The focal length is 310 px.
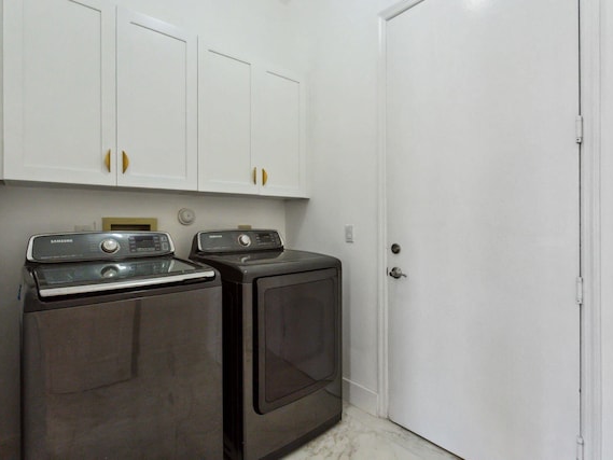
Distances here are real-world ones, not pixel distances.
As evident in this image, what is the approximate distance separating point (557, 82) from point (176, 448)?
2.16 m

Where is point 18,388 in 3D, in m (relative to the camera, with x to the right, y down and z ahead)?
(-1.45, 0.80, 1.60)

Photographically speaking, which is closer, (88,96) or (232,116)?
(88,96)

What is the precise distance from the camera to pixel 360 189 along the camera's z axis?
206 cm

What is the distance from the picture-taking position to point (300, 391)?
1.70 metres

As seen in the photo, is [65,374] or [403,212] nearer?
[65,374]

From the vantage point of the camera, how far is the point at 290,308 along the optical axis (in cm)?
167

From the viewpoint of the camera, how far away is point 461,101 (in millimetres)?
1586

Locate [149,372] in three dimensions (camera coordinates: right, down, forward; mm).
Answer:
(-603, 545, 1209)

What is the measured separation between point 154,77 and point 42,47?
1.48ft

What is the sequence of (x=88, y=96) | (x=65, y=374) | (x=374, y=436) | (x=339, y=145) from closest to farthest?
(x=65, y=374)
(x=88, y=96)
(x=374, y=436)
(x=339, y=145)

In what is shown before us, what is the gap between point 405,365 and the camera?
185 centimetres

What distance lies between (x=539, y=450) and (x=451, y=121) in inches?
61.5

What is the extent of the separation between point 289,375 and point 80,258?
45.6 inches

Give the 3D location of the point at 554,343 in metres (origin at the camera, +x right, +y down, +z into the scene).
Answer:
(1.04, 0.47, 1.31)

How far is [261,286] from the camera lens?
154 centimetres

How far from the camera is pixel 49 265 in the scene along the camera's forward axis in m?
1.37

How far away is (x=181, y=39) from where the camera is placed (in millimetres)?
1737

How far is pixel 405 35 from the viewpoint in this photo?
181cm

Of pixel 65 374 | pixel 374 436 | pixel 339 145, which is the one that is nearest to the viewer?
pixel 65 374

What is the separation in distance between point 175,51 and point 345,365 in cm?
221

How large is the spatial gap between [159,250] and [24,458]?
92cm

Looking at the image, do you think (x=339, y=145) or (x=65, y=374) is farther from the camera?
(x=339, y=145)
